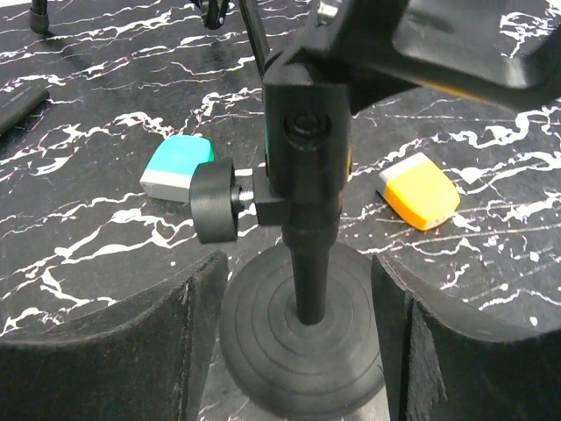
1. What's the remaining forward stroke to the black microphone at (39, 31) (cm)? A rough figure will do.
33 cm.
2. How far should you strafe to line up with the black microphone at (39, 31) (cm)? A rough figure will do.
29 cm left.
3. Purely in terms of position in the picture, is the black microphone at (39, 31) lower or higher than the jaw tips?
Higher.
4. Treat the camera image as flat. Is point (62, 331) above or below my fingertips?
Below.
